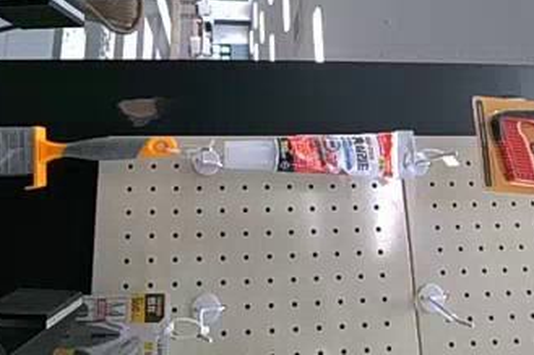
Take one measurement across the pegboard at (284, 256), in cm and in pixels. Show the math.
Physical span ≈ 39.2 cm
Edges: (94, 256), (406, 256)
Span in pixels = 406 - 94 = 312 px
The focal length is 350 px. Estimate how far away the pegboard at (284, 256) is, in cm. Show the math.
Distance = focal length × physical span / span in pixels = 350 × 39.2 / 312 = 44.0 cm
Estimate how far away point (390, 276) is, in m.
0.45
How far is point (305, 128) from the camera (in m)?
0.51
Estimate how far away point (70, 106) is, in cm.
48.6
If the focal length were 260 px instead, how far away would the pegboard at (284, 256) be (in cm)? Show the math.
Distance = focal length × physical span / span in pixels = 260 × 39.2 / 312 = 32.7 cm
